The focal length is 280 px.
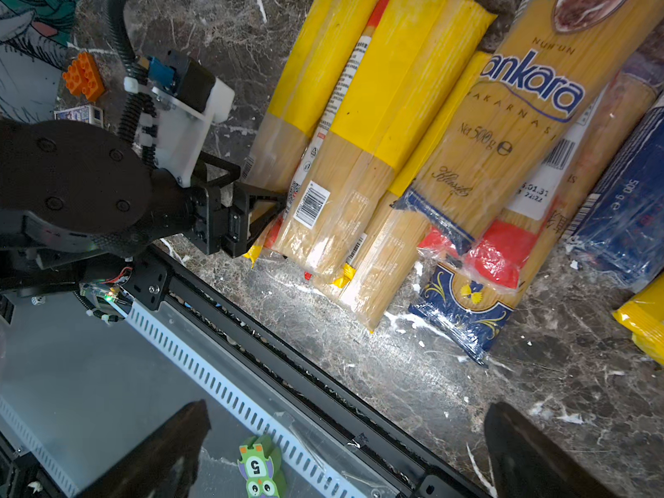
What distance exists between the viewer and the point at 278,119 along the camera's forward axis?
1.013 feet

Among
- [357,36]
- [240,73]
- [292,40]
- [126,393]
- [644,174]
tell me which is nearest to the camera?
[644,174]

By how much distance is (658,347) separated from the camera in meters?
0.202

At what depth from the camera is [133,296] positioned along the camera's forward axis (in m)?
0.454

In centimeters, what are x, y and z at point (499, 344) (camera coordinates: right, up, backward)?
(16.7, -8.9, -26.8)

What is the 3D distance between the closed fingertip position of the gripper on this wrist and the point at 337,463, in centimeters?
30.5

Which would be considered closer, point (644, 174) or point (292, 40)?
point (644, 174)

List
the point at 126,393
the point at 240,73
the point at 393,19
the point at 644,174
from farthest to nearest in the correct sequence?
the point at 126,393, the point at 240,73, the point at 393,19, the point at 644,174

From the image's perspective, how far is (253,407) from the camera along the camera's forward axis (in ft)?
1.228

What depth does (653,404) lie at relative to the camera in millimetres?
224

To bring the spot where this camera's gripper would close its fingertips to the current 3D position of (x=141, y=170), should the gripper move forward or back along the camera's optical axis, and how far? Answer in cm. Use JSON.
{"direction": "forward", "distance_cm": 8.3}

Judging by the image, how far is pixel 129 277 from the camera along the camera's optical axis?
44.1cm

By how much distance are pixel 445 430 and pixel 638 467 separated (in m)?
0.162

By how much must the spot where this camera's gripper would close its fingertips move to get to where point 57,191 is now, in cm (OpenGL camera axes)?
(-14.1, 8.0, -5.6)

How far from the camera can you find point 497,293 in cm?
23.7

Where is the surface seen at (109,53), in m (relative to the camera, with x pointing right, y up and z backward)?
(-0.345, 0.285, -0.463)

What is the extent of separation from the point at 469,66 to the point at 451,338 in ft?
0.771

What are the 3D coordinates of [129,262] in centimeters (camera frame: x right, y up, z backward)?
(-30.7, -2.0, -44.2)

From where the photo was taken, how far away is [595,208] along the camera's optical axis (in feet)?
0.691

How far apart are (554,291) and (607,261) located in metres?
0.050

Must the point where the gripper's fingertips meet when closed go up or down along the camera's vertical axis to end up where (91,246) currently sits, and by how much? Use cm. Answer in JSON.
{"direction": "up", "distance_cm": 5.5}

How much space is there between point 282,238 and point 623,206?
28.3 centimetres

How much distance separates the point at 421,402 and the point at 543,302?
0.511 ft

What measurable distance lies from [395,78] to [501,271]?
0.178m

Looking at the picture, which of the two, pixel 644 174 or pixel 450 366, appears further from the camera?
pixel 450 366

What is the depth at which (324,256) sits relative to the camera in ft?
0.871

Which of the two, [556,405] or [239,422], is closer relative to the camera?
[556,405]
